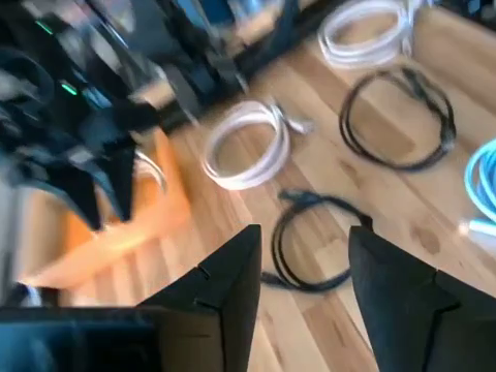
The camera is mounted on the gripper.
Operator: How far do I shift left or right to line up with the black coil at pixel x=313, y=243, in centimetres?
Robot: 3 centimetres right
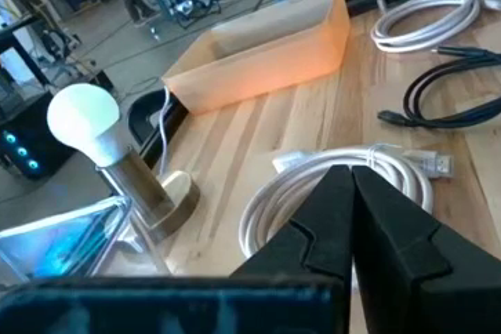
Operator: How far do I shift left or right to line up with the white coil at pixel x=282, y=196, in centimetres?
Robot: 4 centimetres left
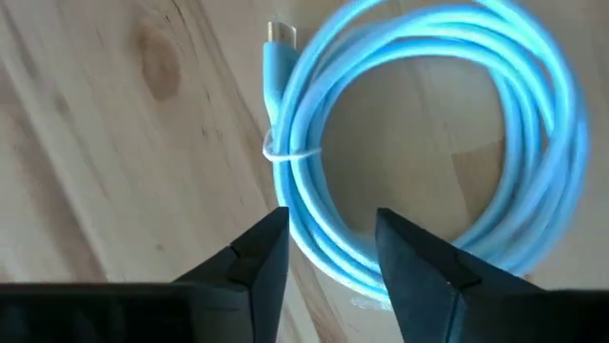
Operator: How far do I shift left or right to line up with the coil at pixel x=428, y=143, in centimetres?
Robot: 5 centimetres right
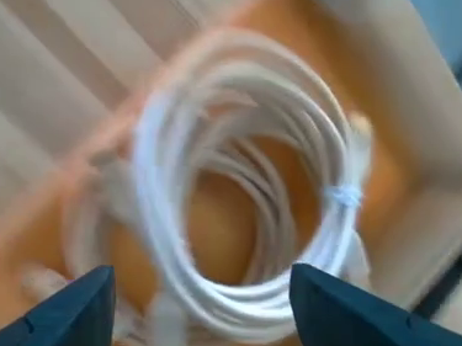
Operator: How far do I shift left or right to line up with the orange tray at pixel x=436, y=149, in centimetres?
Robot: 16 centimetres right
